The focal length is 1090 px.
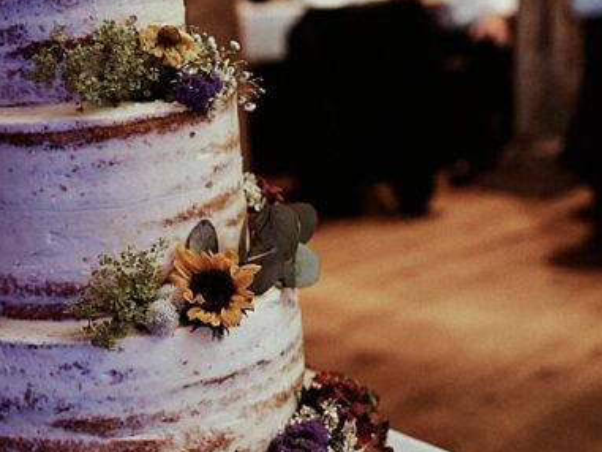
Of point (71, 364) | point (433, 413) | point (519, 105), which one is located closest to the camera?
point (71, 364)

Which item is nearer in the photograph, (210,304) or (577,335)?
(210,304)

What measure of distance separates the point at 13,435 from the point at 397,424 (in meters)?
2.33

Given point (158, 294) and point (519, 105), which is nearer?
point (158, 294)

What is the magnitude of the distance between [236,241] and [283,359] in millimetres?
151

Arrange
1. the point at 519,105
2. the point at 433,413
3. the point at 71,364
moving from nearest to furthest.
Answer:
the point at 71,364, the point at 433,413, the point at 519,105

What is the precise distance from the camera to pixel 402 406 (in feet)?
11.6

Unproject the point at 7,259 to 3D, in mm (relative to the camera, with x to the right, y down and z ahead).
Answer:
(-335, 39, 1218)

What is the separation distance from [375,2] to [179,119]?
4.27 meters

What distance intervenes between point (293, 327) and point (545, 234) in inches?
160

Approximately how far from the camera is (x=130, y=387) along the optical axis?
117cm

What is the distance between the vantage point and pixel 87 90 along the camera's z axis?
1167mm

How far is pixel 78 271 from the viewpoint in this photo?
1196 millimetres

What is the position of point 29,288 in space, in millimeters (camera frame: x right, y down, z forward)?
(-309, 71, 1215)

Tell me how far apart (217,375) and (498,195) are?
487cm

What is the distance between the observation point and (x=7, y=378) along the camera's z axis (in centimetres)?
118

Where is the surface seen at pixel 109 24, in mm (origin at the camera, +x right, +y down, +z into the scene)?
(-213, -224, 1191)

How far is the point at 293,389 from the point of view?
4.37 ft

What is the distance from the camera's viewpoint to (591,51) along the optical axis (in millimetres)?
4568

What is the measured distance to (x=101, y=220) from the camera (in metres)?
1.18

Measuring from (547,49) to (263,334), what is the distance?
16.1ft

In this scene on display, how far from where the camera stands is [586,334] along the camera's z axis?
13.4 ft

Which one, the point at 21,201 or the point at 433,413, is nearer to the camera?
the point at 21,201
